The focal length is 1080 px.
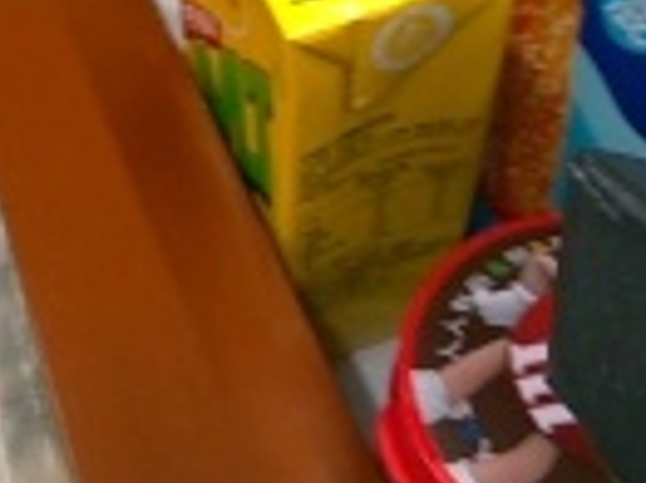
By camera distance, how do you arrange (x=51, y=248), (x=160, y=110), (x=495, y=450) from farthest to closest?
(x=160, y=110) → (x=51, y=248) → (x=495, y=450)

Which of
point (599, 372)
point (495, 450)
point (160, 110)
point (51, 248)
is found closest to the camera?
point (599, 372)

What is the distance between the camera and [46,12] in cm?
24.2

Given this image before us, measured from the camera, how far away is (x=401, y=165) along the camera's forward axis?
20.8 cm

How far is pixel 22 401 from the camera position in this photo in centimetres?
19.7

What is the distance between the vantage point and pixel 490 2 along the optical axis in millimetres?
179

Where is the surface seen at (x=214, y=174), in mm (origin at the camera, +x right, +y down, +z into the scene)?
(-22, -13, 215)

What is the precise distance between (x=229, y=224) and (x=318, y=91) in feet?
0.13

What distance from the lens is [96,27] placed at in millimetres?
239

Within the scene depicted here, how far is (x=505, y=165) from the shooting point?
0.23m

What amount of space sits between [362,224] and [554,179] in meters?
0.04

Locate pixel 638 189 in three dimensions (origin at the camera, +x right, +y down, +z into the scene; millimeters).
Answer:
(26, -5, 94)

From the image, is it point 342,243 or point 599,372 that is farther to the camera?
point 342,243

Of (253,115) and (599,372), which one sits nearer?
(599,372)

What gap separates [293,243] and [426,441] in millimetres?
59

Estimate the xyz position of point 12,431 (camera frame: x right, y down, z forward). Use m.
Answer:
(-0.057, 0.035, 0.193)

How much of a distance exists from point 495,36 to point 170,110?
2.85 inches

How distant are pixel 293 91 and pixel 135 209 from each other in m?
0.05

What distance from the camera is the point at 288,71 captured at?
174 millimetres

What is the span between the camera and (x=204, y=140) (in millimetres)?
220

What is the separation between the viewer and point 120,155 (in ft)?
0.71
